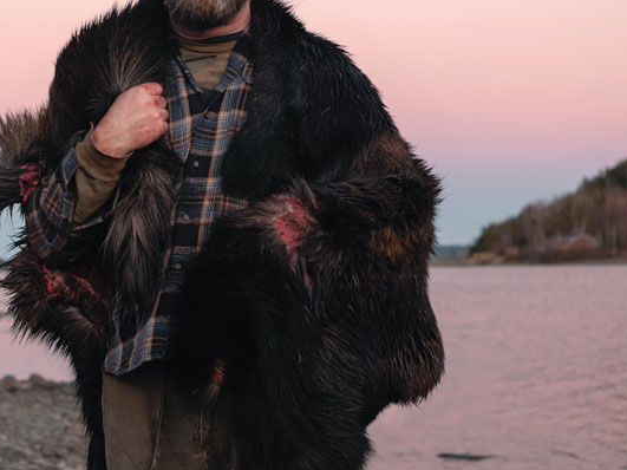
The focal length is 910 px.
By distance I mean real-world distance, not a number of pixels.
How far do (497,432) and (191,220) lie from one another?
37.4ft

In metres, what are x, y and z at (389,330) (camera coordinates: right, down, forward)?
(0.23, 0.28, 2.76)

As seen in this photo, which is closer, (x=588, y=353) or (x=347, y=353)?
(x=347, y=353)

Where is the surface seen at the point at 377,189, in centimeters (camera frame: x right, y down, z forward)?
(18, -13, 265)

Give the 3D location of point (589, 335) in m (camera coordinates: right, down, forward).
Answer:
(8.10, 2.94, 27.12)

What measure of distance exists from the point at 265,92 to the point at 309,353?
856 mm

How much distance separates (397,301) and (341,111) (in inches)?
23.9

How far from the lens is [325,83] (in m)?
2.85

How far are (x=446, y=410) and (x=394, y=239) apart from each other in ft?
43.4

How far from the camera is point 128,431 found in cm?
285

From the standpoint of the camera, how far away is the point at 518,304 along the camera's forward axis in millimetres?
44334

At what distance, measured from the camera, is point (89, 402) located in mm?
3116

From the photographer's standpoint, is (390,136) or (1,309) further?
(1,309)

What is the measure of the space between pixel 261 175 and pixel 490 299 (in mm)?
47782

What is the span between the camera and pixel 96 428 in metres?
3.10

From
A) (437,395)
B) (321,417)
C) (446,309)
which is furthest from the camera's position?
(446,309)

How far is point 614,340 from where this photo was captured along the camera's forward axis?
2548cm

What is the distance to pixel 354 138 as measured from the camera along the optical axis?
2798 millimetres

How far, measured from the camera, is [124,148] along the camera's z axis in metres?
2.73

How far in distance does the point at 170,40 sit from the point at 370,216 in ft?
3.44

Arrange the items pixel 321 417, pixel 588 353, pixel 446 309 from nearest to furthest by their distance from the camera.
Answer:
pixel 321 417
pixel 588 353
pixel 446 309

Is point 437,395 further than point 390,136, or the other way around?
point 437,395

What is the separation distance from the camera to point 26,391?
13841 millimetres
